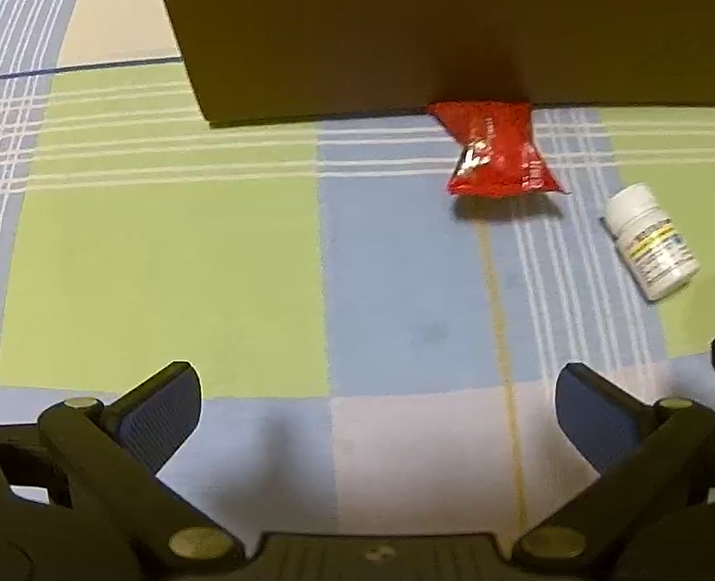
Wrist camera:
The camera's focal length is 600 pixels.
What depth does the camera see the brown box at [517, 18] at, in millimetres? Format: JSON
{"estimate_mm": 219}
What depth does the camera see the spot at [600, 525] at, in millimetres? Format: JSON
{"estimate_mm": 66}
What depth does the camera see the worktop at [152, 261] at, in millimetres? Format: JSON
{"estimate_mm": 253}
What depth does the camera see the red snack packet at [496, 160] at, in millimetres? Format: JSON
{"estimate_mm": 241}
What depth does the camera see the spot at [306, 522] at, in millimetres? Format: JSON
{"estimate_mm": 217}
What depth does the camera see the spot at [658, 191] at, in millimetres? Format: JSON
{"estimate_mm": 268}
